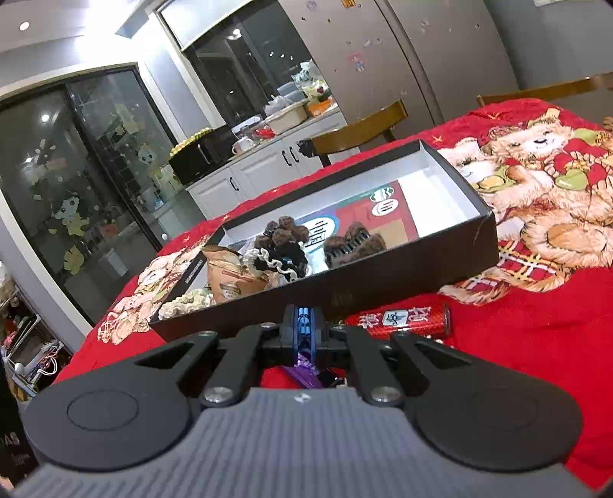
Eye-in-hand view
Depth of the point at (464, 325) from the viewer? (in centimetres)
Maybe 13.8 cm.
In this image, which is closer: the point at (164, 214) or the point at (330, 242)?
It's the point at (330, 242).
From the camera, how far is the point at (335, 136)? (in centimetres)
105.9 cm.
Is the point at (225, 67) more distant from the camera than 400 cm? Return a boolean.
False
In terms of distance to the camera, which is greater: the point at (302, 98) or the point at (404, 228)?
The point at (302, 98), it's more distant.
